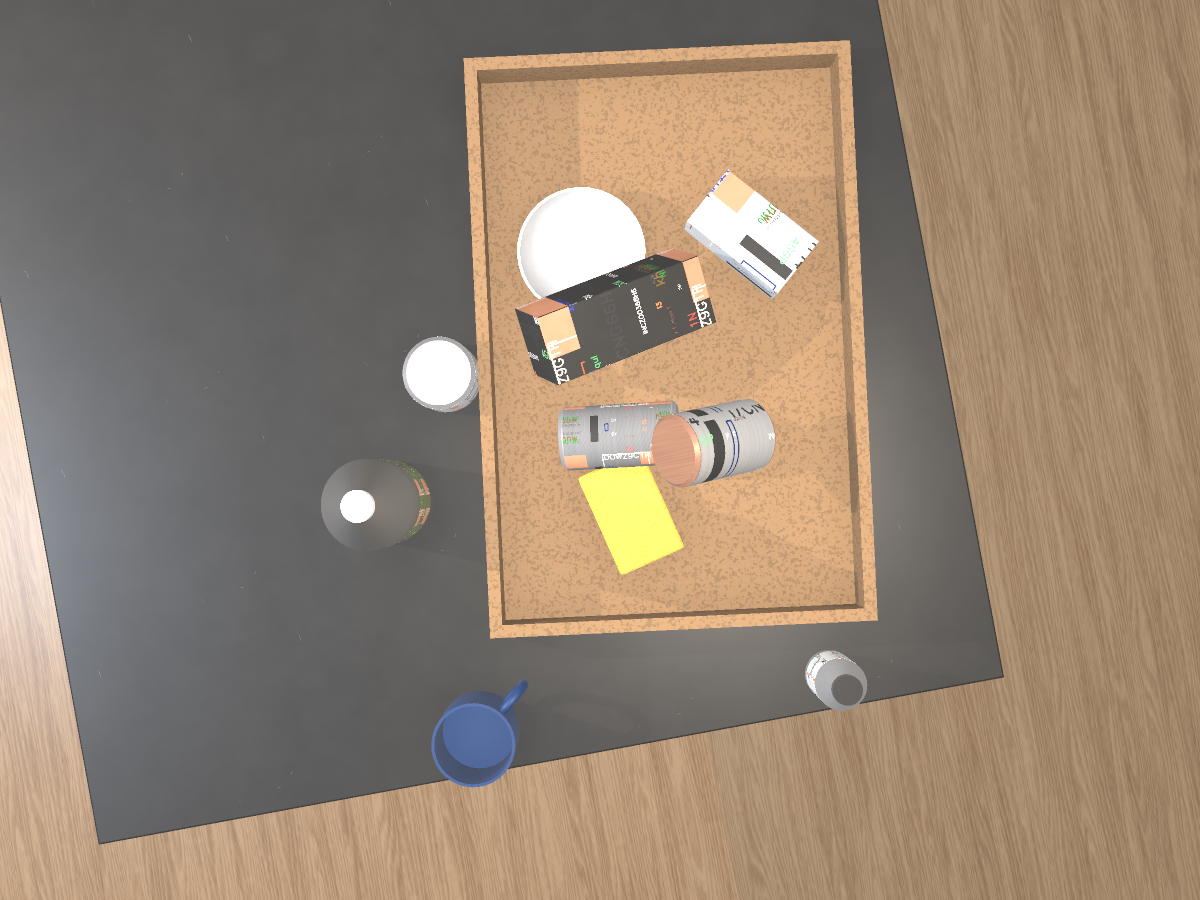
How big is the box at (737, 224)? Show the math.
Actual size ≈ 12.0 cm
Edges: (705, 198), (795, 270)
Size in pixels = √((795 − 705)² + (270 − 198)²) = 115 px
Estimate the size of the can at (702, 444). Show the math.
Actual size ≈ 12.6 cm
Edges: (653, 455), (774, 429)
Size in pixels = √((774 − 653)² + (455 − 429)²) = 124 px
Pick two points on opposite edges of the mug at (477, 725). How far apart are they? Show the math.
Actual size ≈ 9.9 cm
Edges: (466, 786), (484, 691)
Size in pixels = √((484 − 466)² + (786 − 691)²) = 97 px
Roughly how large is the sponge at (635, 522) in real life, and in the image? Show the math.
Actual size ≈ 10.6 cm
Edges: (611, 468), (652, 560)
Size in pixels = √((652 − 611)² + (560 − 468)²) = 101 px
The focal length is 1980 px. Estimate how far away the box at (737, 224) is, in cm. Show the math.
Depth = focal length × actual size / size in pixels = 1980 × 12.0 / 115 = 206.6 cm
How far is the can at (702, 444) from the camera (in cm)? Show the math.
Depth = focal length × actual size / size in pixels = 1980 × 12.6 / 124 = 201.2 cm
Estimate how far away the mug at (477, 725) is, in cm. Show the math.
Depth = focal length × actual size / size in pixels = 1980 × 9.9 / 97 = 202.1 cm
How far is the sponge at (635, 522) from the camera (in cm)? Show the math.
Depth = focal length × actual size / size in pixels = 1980 × 10.6 / 101 = 207.8 cm
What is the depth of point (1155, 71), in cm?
296.0
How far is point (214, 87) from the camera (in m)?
2.119
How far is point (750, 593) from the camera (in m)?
2.111
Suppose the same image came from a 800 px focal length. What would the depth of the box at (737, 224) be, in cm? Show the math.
Depth = focal length × actual size / size in pixels = 800 × 12.0 / 115 = 83.5 cm
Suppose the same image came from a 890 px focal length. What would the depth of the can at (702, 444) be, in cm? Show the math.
Depth = focal length × actual size / size in pixels = 890 × 12.6 / 124 = 90.4 cm
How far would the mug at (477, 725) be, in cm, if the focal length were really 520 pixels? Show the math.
Depth = focal length × actual size / size in pixels = 520 × 9.9 / 97 = 53.1 cm
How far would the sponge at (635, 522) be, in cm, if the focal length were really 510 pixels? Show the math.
Depth = focal length × actual size / size in pixels = 510 × 10.6 / 101 = 53.5 cm
